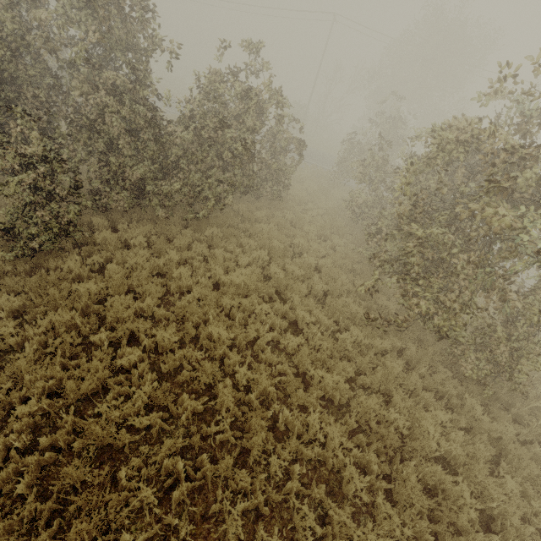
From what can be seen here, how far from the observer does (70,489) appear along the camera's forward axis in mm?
3777

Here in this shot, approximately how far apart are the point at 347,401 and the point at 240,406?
2.42 metres

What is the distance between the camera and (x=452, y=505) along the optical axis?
4730mm

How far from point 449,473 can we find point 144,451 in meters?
5.69

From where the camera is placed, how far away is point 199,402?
16.7 ft

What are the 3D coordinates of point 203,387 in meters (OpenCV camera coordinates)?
(-1.27, 2.21, 5.11)

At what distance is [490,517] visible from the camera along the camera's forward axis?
15.9 feet

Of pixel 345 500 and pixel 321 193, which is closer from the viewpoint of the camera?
pixel 345 500

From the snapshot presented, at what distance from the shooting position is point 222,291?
757cm

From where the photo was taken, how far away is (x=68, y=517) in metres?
3.56

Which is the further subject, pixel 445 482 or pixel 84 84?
pixel 84 84

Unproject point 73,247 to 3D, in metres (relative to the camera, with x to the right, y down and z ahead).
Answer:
(-5.65, -0.67, 7.77)

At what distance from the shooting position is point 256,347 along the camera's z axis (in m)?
6.32

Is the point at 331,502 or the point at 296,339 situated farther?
the point at 296,339

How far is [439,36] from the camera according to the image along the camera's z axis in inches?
998

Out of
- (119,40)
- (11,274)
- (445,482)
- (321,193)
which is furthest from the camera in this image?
(321,193)

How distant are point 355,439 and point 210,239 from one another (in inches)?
282

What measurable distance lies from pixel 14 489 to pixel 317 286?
756 cm

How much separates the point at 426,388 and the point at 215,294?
5.82m

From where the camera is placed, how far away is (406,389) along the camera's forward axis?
660 cm

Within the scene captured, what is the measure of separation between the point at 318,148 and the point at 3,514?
33.6 m

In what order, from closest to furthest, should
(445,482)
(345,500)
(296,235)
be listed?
(345,500)
(445,482)
(296,235)

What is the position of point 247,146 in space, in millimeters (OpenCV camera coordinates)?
(-748, -3984, 8703)
